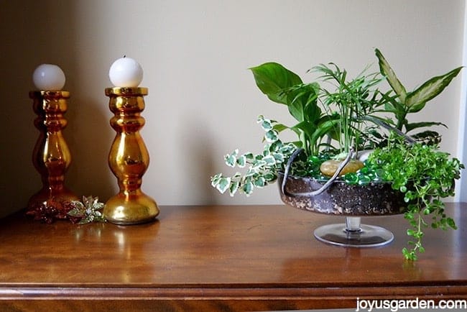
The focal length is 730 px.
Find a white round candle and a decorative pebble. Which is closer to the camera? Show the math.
White round candle: at (126, 72), depth ≈ 159.4 cm
Decorative pebble: at (335, 164), depth ≈ 141.0 cm
Compare the depths: 141.0 < 159.4
Closer to the camera: decorative pebble
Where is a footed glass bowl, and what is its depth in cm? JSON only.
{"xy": [344, 207], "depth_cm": 139.3}
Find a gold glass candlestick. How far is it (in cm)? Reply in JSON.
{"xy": [128, 159], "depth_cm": 162.7}
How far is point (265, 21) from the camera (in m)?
1.797
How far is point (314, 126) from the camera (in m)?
1.485
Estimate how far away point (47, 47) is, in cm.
180.8
